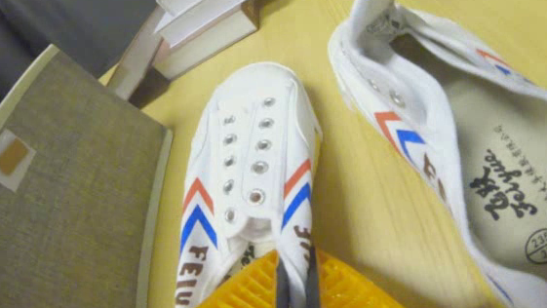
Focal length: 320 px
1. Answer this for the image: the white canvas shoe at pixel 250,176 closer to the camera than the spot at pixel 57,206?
Yes.
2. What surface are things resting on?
A light wood-look surface
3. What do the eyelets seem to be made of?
They seem to be made of metal.
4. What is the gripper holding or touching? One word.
Shoe
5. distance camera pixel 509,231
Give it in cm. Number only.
11.3
